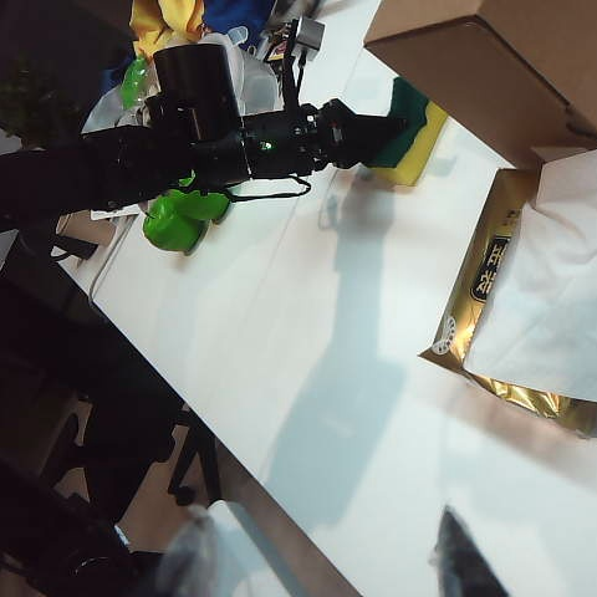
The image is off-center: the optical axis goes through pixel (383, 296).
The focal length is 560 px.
vector from the fingertips to the tissue pack, camera axes (x right, y up, z backward), in centimeters?
(6.8, 2.9, -22.3)
